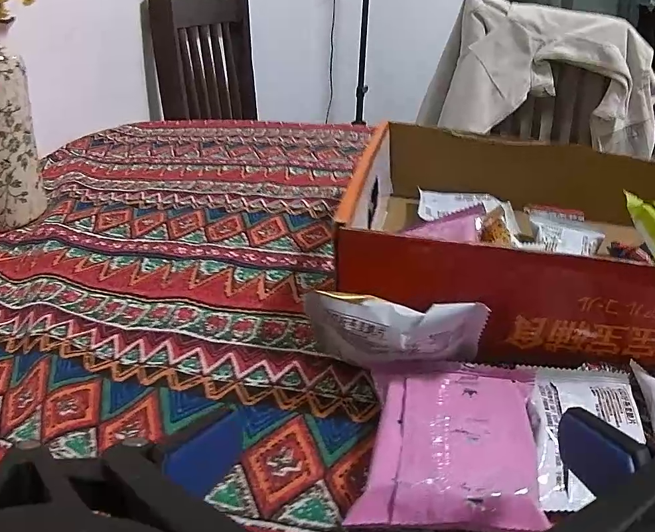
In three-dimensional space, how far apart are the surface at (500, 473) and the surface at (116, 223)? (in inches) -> Somewhere around 14.1 inches.
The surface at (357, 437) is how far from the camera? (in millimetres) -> It's 204 millimetres away.
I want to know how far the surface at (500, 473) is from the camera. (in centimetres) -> Its depth is about 16.0 centimetres.
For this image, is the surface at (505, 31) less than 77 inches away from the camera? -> yes
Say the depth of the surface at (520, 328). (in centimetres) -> Depth: 22.7 centimetres.
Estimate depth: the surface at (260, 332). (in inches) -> The depth is 10.6 inches.
